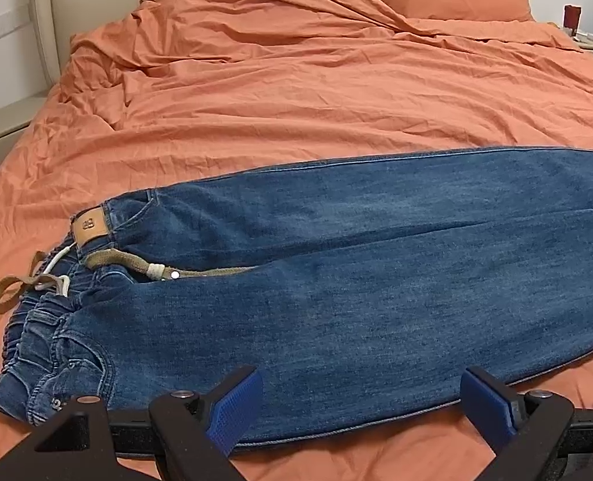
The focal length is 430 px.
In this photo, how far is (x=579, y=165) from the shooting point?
545 millimetres

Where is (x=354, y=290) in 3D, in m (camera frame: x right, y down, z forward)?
(0.050, 0.044, 0.374)

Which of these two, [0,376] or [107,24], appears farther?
[107,24]

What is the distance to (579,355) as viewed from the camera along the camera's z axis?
1.002ft

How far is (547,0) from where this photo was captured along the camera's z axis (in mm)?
1585

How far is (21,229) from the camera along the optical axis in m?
0.523

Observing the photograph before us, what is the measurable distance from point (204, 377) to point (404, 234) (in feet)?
0.839

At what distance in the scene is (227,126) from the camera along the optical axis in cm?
66.5

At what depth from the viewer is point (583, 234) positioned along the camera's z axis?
1.342 feet

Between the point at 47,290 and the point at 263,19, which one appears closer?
the point at 47,290

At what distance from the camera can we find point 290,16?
1.102m

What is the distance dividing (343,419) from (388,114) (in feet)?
1.738

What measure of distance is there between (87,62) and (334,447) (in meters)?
1.212

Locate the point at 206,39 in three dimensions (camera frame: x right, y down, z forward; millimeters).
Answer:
(-250, -529, 1046)

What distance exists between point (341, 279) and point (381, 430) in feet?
0.461

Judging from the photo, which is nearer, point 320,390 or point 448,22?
point 320,390

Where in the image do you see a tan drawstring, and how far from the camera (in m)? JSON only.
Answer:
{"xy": [28, 283], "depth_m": 0.409}

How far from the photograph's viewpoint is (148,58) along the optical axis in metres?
1.047
